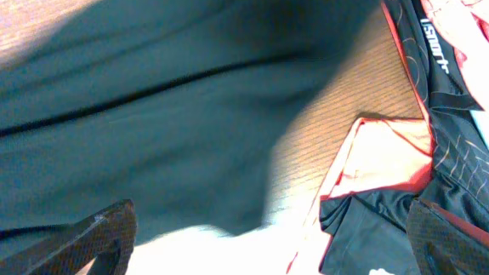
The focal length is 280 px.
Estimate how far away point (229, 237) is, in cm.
28.8
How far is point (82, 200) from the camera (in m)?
0.296
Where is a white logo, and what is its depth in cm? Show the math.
Pixel: (428, 27)
Edge pixels: (424, 19), (446, 73)
Size in the image = sqrt((446 - 424)^2 + (73 - 19)^2) = 58 px
True size: about 5.7 cm
Distance from the camera = focal length * true size / size in the image = 280 * 5.7 / 58 = 27.5 cm
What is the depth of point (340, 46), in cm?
29.3
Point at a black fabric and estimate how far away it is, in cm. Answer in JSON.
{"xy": [154, 100], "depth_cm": 29.8}
